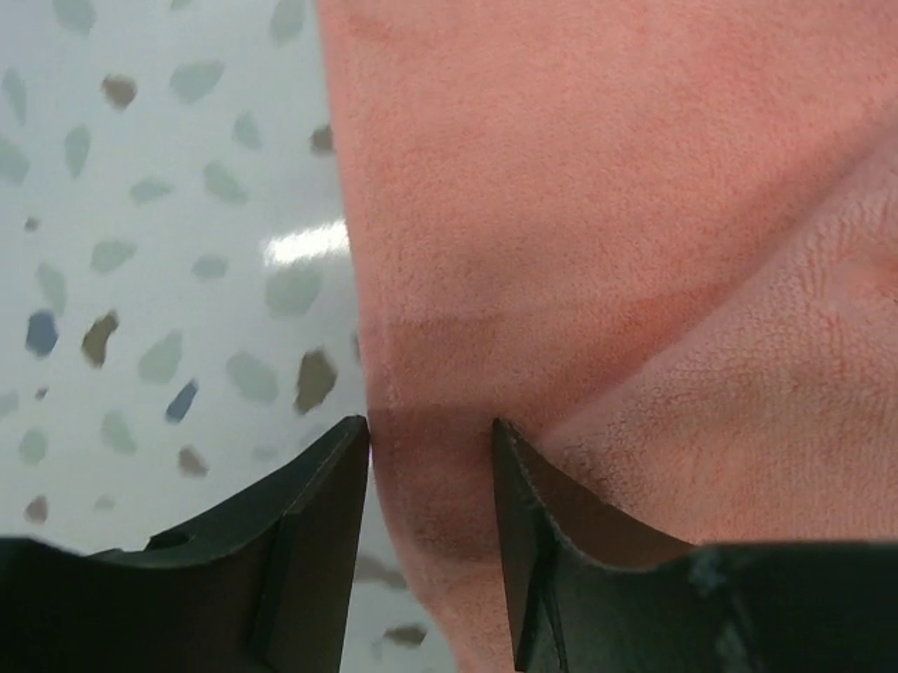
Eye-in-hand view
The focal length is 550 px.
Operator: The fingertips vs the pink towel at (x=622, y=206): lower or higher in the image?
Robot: lower
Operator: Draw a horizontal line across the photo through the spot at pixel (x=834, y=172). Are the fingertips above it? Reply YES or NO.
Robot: NO
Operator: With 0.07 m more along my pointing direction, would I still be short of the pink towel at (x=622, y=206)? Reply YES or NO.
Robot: NO
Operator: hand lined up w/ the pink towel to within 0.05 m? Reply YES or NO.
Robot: NO
